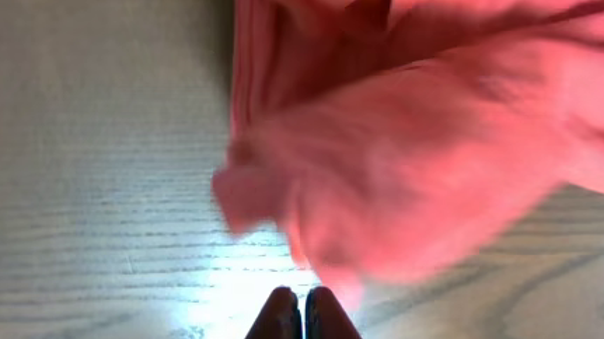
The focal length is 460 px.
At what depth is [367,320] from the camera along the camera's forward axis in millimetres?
285

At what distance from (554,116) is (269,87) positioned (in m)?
0.158

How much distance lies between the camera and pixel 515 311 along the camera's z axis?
30.7cm

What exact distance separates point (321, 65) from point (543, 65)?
11.8 cm

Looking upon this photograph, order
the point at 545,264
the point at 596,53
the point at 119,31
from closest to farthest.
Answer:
the point at 119,31, the point at 596,53, the point at 545,264

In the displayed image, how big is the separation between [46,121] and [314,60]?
0.447 ft

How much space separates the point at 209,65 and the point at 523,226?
0.219 meters

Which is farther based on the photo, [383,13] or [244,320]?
[244,320]

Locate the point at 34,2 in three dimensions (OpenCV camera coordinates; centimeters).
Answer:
(-12.6, -7.9, 20.9)

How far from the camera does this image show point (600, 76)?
0.249m

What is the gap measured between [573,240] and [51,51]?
1.087 ft

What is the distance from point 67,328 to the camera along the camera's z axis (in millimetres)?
249

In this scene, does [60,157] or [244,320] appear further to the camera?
[244,320]

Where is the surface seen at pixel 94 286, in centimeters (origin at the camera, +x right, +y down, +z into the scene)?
(-11.1, 6.3, 24.7)

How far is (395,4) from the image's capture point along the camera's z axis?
22.1 cm

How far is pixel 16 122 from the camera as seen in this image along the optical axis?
22.0cm

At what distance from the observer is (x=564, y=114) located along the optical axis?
25.2cm

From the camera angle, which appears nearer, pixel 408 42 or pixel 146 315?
pixel 408 42

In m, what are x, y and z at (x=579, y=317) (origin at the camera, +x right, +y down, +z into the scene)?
(0.193, 0.103, 0.319)

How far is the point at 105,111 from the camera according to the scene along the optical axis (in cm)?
22.7

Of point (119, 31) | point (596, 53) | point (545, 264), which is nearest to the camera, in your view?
point (119, 31)

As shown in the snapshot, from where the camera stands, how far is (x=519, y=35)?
0.784 ft

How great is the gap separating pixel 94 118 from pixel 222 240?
0.092 metres
